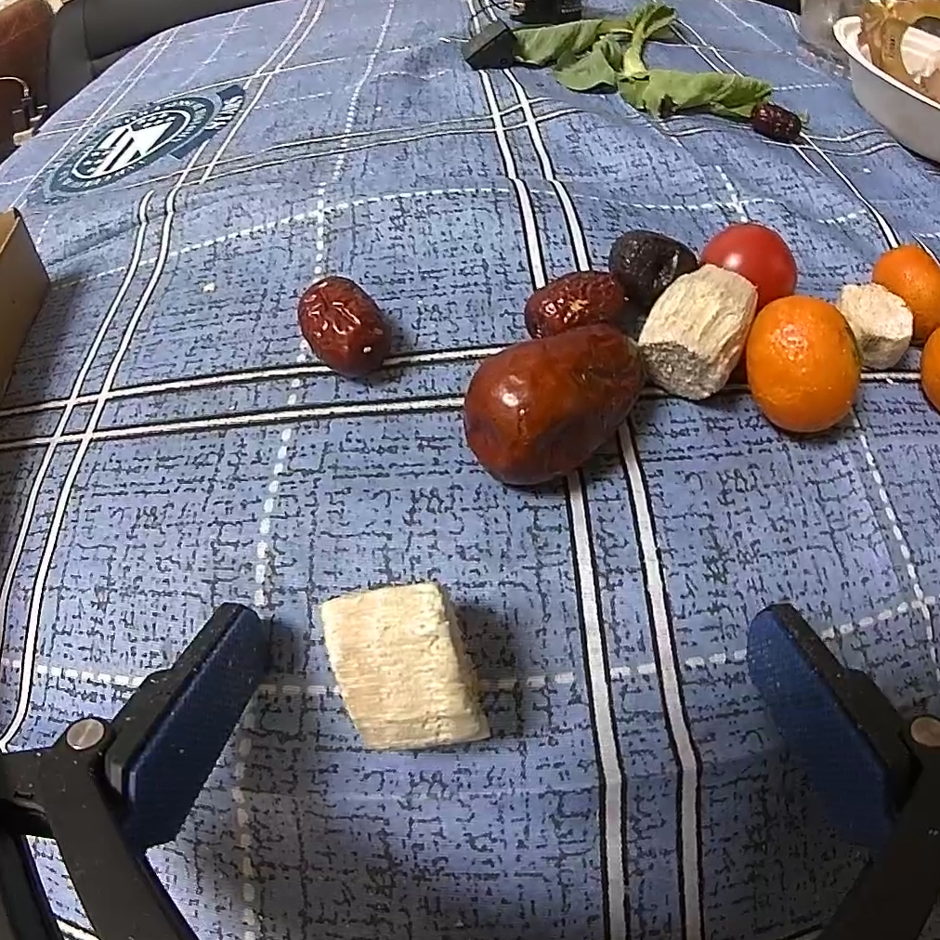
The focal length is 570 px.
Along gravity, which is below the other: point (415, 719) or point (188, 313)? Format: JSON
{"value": "point (188, 313)"}
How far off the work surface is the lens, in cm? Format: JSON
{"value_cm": 11.6}
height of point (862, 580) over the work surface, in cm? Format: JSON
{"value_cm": 0.0}
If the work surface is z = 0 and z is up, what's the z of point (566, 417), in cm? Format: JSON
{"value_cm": 2.0}
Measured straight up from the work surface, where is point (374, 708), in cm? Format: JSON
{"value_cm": 2.3}
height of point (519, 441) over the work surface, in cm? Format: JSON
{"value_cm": 1.8}
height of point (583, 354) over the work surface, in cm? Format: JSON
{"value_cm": 2.4}
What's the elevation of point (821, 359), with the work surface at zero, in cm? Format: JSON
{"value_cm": 2.5}
